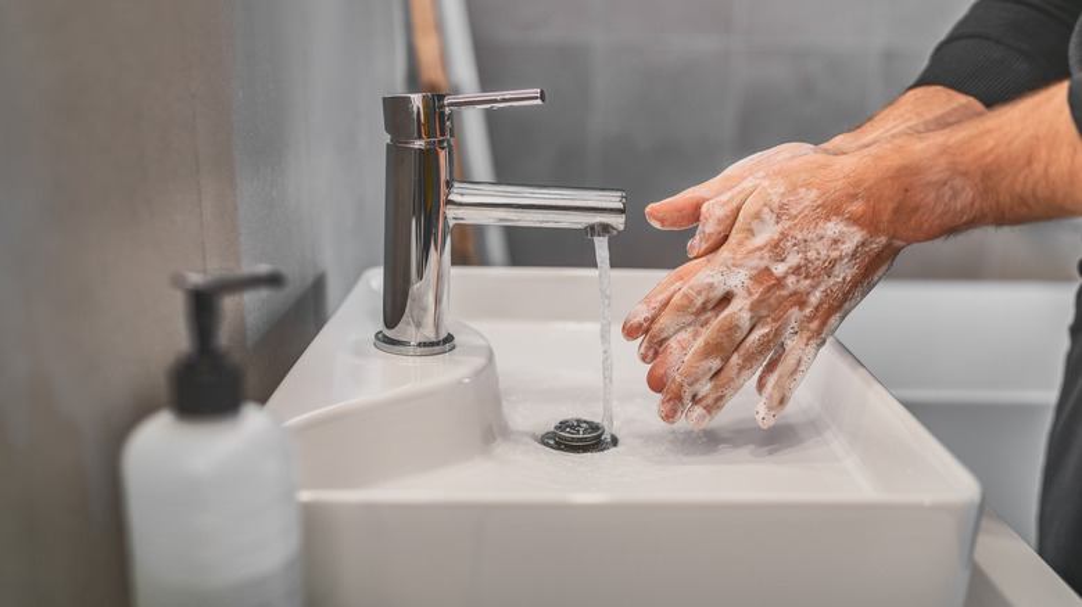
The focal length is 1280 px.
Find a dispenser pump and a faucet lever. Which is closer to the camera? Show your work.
Dispenser pump: pixel (207, 355), depth ≈ 49.7 cm
Faucet lever: pixel (495, 99), depth ≈ 75.1 cm
Depths: 49.7 < 75.1
Closer to the camera: dispenser pump
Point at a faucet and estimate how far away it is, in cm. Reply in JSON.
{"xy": [448, 205], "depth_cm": 77.7}
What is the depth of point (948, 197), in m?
0.767
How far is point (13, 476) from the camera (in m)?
0.523
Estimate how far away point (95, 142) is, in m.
0.559
